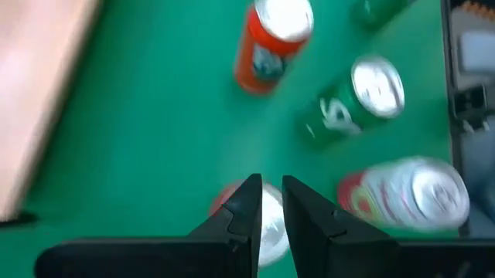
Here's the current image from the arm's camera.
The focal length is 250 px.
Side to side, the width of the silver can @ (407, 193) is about 6 cm.
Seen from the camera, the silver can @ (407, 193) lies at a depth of 21 cm.
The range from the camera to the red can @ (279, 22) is 22 cm.
